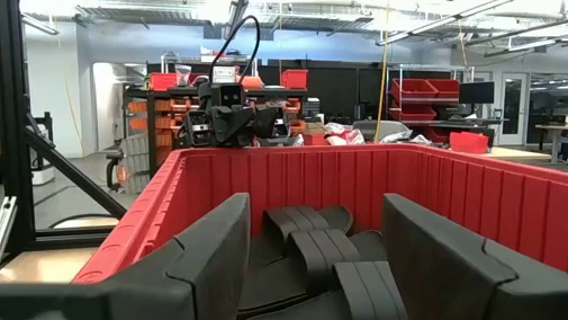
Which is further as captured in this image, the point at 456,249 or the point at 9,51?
the point at 9,51

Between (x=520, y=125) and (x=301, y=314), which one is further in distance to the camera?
(x=520, y=125)

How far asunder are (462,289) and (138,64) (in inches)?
223.77

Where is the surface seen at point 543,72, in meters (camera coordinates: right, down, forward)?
(3.964, -1.332, 5.502)

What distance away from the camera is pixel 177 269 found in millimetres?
62

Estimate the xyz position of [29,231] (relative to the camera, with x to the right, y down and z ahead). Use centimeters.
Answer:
(-47.7, 13.4, 67.6)

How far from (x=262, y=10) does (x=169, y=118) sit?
3019 millimetres

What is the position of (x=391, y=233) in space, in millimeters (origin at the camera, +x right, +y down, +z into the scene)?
(28, 19, 97)

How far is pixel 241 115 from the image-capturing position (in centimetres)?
55.9

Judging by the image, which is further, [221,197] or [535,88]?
[535,88]

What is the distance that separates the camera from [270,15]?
4.888 metres

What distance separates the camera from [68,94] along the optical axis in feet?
16.472

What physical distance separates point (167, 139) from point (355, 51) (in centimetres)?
371.6

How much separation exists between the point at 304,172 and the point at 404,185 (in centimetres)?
18.2

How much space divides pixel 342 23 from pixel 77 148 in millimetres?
4187

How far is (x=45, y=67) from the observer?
4991mm

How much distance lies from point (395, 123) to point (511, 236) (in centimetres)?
268.9

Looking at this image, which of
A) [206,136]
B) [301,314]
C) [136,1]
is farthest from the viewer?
[136,1]

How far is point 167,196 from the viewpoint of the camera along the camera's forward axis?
33.2 centimetres

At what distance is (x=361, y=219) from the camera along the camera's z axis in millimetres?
654

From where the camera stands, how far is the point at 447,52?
560.8cm

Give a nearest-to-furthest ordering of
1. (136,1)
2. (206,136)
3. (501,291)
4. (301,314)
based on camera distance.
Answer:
(501,291) < (301,314) < (206,136) < (136,1)

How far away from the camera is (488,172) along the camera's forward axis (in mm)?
480
